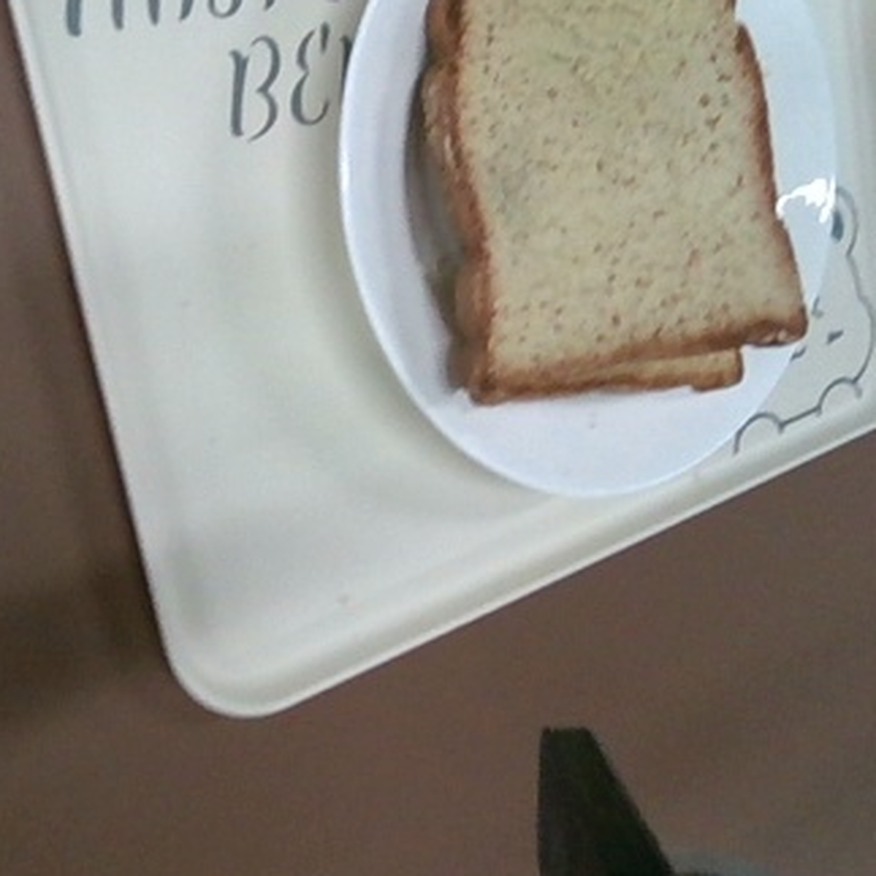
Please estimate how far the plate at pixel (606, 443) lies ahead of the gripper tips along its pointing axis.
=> 228 millimetres
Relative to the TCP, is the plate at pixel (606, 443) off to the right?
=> yes
